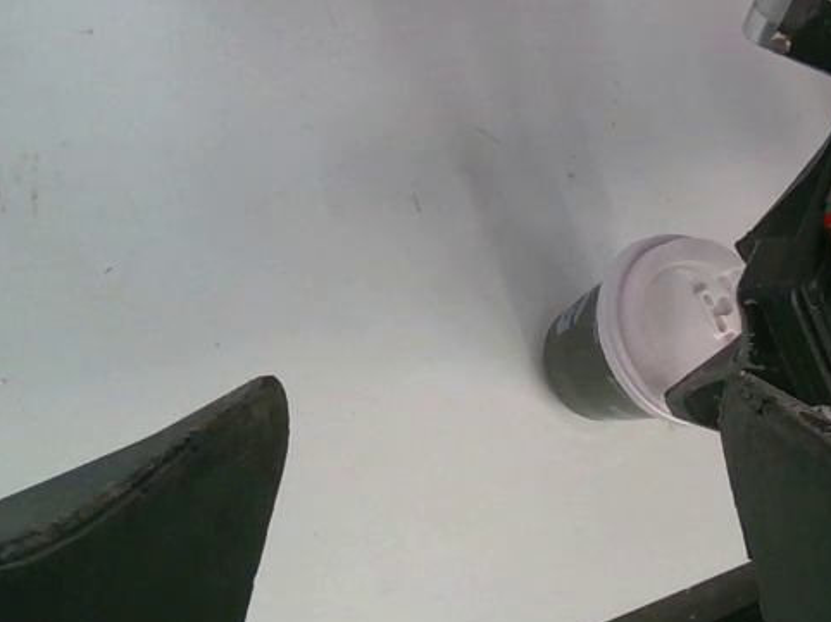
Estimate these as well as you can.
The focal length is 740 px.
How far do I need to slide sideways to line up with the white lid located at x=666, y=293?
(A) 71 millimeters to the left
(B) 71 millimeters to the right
B
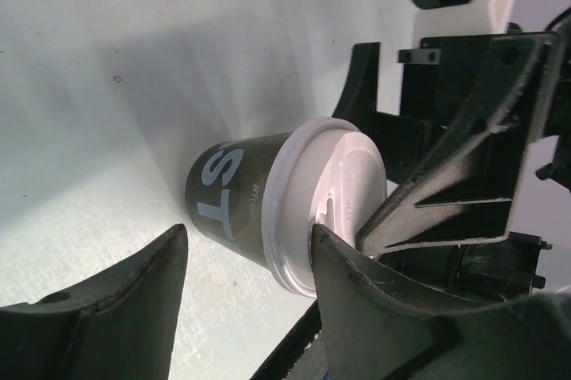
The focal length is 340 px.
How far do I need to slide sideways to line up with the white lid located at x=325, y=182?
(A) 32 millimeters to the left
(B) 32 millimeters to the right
B
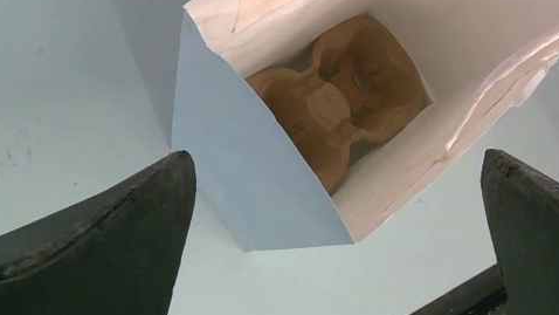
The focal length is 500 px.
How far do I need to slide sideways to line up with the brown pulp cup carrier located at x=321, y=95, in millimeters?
15 millimeters to the left.
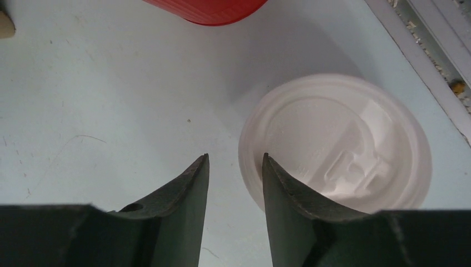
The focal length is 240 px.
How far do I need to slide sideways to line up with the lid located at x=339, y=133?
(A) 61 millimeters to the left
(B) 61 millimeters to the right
B
